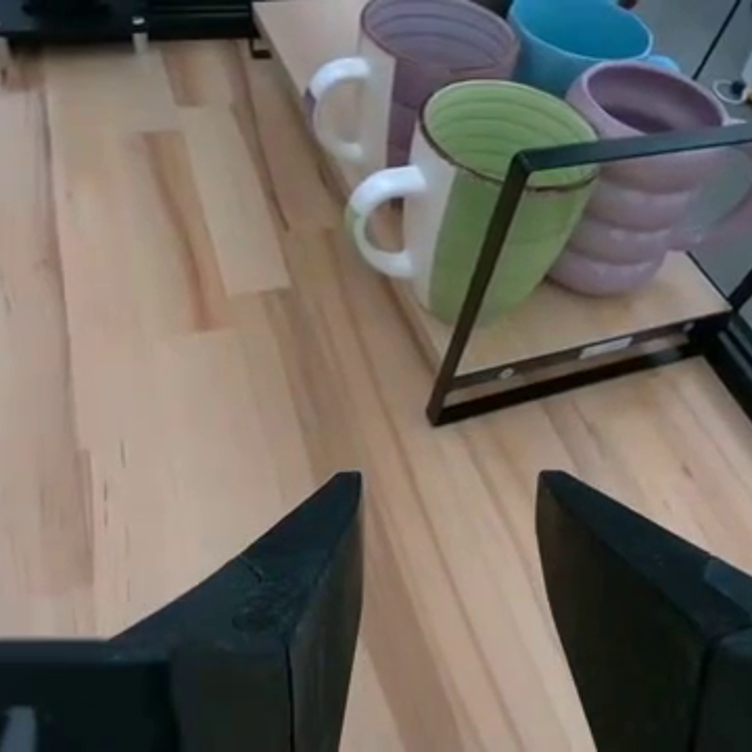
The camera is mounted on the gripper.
Scanning the camera image from right to left, does the blue mug at pixel (577, 32) show up earlier than the gripper?
(A) no
(B) yes
Answer:
B
Relative to the gripper in the camera image, which side does the blue mug at pixel (577, 32) occupy, right or left?
(A) left
(B) right
Answer:
B
